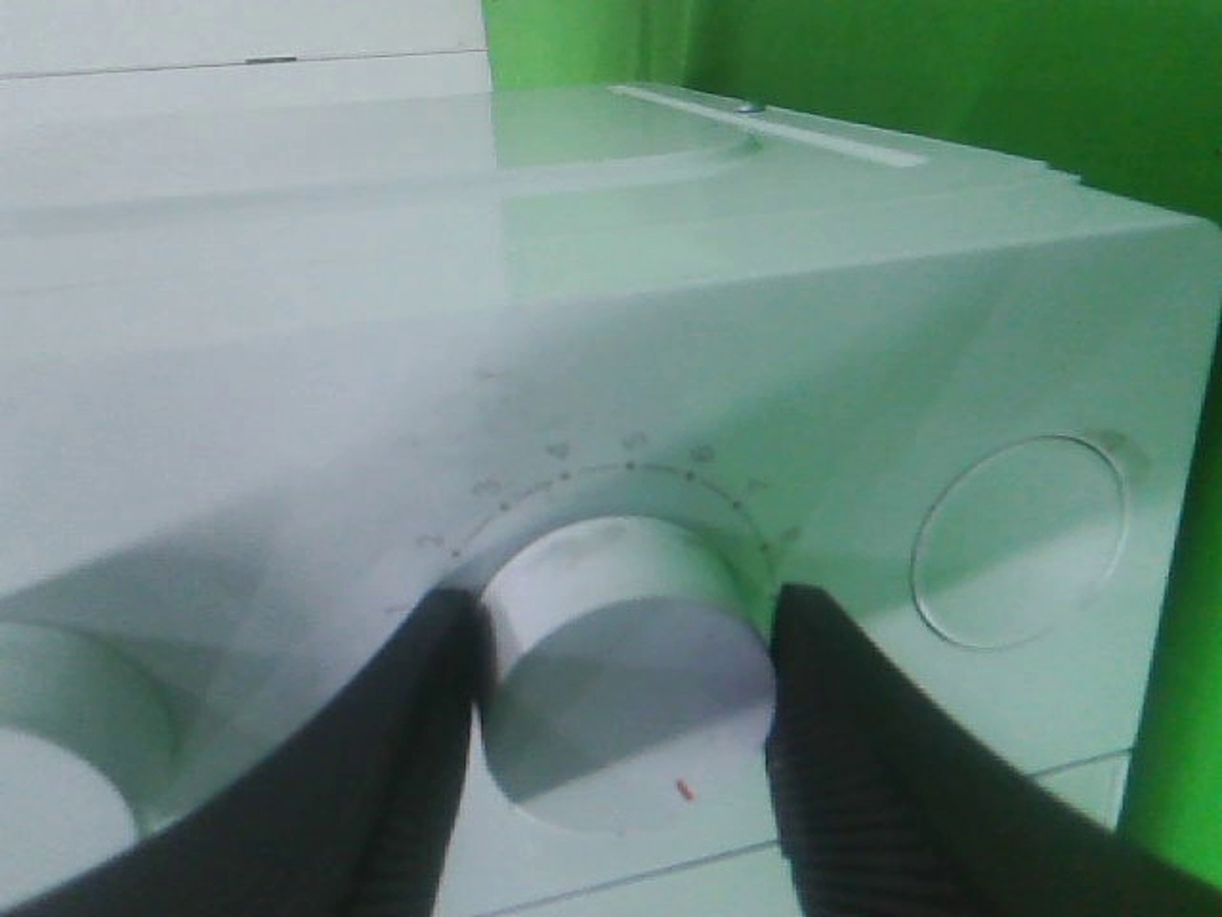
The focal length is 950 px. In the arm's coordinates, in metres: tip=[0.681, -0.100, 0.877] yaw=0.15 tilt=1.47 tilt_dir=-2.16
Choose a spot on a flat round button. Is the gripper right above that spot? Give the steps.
Flat round button: pixel (1022, 545)
Going straight down, the gripper lands at: (614, 672)
Error right in the image: about -0.009 m, after correcting for the viewing angle (in raw pixels, the point is right of the landing spot)
Error up in the image: about -0.005 m, after correcting for the viewing angle (in raw pixels, the point is above the landing spot)
Image right, in the arm's axes = (cos(yaw), sin(yaw)) = (cos(0.15), sin(0.15)) = (0.989, 0.149)
Image up, in the arm's axes = (-sin(yaw), cos(yaw)) = (-0.149, 0.989)
Move = error right * image right + error up * image up = -0.009 * (0.989, 0.149) + (-0.005) * (-0.149, 0.989) = (-0.008, -0.006) m
Goal = tip + move = (0.681, -0.100) + (-0.008, -0.006) = (0.673, -0.106) m
Distance to move = sqrt((-0.008)^2 + (-0.006)^2) = 0.010 m
Lined up (within 0.02 m)? 0.010 < 0.02, so yes
